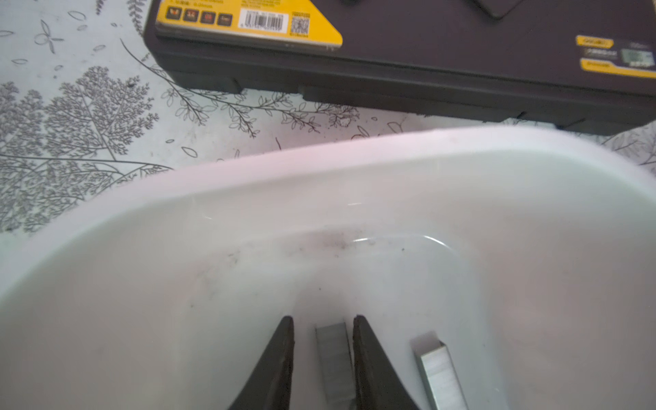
In this image, the depth of the point at 142,127 is roughly 12 cm.
In this image, the depth of the point at 258,84 is roughly 11 cm.
In this image, the depth of the point at 270,77 is roughly 11 cm.
In this image, the depth of the point at 359,349 is roughly 8 cm.
In this image, the depth of the point at 404,106 is roughly 12 cm.
